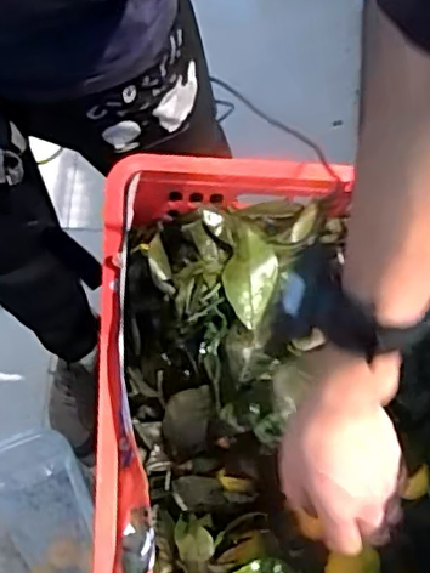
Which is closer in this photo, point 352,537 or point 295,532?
point 352,537

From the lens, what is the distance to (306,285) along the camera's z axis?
1.640 ft

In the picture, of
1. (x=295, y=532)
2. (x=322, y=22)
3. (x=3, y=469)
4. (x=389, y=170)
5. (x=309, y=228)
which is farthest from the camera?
(x=322, y=22)

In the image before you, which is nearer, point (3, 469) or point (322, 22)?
point (3, 469)

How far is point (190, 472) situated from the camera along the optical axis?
66.8 cm

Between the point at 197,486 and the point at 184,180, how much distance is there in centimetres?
29.6

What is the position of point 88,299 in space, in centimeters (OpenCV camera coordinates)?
(-21.5, 2.4, 116.4)

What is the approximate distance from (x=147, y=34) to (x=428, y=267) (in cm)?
30.8

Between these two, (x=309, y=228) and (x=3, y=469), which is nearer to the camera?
(x=309, y=228)

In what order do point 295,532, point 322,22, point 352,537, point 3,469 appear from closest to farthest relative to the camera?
1. point 352,537
2. point 295,532
3. point 3,469
4. point 322,22

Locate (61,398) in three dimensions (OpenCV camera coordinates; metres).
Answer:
(-0.289, 0.212, 1.268)

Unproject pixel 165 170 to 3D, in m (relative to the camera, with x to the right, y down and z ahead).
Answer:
(-0.047, -0.104, 0.663)

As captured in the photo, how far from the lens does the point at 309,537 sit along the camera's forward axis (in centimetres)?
64.6

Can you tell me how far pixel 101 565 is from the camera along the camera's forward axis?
51.4cm

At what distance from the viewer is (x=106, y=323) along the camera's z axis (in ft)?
1.945

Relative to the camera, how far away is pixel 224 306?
684 millimetres

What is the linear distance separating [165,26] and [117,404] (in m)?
0.320

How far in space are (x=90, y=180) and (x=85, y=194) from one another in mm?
35

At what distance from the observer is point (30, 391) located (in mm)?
1310

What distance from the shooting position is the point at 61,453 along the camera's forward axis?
0.981 metres

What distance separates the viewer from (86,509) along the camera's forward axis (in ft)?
3.124

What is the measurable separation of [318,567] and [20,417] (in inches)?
31.56

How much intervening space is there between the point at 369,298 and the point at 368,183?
7.0 centimetres
